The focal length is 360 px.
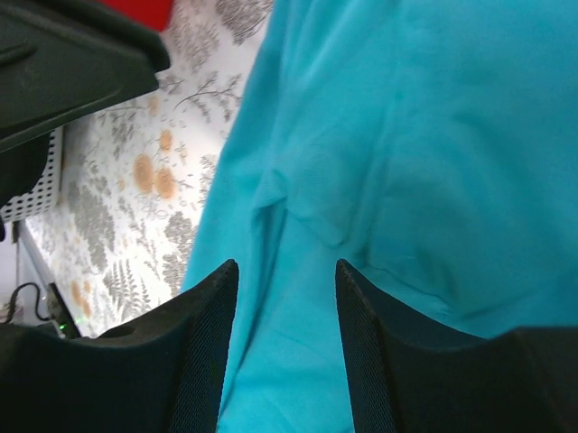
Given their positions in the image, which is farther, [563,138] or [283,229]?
[283,229]

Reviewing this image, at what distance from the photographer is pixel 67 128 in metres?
0.473

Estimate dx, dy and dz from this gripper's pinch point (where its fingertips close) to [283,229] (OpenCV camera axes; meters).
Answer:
(-0.003, -0.013, 0.082)

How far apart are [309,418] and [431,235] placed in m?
0.159

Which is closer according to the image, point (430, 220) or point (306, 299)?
point (430, 220)

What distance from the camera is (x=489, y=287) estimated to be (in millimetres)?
145

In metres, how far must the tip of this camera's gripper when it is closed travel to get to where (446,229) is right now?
0.072

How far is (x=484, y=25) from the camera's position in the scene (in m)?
0.133

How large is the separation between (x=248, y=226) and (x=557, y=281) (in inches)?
6.08

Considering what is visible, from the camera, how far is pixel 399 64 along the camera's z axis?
16.1cm

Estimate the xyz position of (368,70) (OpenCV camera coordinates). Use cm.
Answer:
(3.8, -7.2, 17.0)

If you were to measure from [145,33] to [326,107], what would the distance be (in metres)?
0.090

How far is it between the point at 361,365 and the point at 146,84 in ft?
0.364

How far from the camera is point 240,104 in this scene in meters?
0.229

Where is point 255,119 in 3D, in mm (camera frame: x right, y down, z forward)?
(-22, -65, 227)

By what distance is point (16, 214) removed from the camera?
50.8cm

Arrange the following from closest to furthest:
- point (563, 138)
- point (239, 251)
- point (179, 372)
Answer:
1. point (179, 372)
2. point (563, 138)
3. point (239, 251)

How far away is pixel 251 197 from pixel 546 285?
173mm

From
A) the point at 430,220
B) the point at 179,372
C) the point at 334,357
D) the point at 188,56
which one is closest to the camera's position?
the point at 179,372

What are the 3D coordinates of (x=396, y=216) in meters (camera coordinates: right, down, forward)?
(0.051, -0.002, 0.168)

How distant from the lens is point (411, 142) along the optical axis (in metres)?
0.162

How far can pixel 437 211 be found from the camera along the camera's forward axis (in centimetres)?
15.6

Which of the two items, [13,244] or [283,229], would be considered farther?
[13,244]

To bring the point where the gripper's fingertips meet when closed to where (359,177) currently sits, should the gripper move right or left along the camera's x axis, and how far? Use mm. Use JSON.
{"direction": "right", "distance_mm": 36}

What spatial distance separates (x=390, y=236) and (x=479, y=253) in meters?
0.040

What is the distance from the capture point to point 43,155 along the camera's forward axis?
0.442m

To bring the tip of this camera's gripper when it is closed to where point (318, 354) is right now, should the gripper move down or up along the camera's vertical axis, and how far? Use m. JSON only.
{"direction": "down", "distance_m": 0.067}
